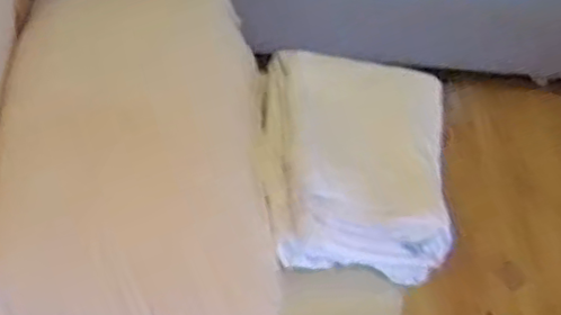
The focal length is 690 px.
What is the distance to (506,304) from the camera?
1605 mm

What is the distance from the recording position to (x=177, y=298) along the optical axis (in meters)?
0.796

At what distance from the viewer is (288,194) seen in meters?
0.945

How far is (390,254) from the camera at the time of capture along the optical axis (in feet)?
3.236

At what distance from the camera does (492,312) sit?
1.643 m

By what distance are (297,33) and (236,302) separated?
1.157 m

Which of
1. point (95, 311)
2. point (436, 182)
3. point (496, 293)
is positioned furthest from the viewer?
point (496, 293)

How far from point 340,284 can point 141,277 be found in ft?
1.169

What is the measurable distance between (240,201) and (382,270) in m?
0.248

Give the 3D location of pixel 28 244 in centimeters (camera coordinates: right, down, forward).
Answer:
(-28.6, 9.8, 75.2)

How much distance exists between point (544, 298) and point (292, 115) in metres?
0.815

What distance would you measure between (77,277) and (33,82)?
0.265 meters

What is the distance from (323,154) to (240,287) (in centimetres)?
27.7

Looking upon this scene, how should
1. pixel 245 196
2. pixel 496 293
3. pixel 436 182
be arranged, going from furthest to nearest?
pixel 496 293 → pixel 436 182 → pixel 245 196

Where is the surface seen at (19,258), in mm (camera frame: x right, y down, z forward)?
(-297, 114, 752)

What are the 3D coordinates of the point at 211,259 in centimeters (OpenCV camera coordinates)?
(-8.4, 12.5, 83.9)

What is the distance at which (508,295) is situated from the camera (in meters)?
1.630

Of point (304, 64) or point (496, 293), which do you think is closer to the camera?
point (304, 64)

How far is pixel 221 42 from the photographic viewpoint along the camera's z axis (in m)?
1.012

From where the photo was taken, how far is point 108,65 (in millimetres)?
893

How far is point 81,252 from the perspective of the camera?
0.768 m

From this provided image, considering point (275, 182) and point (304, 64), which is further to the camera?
point (304, 64)
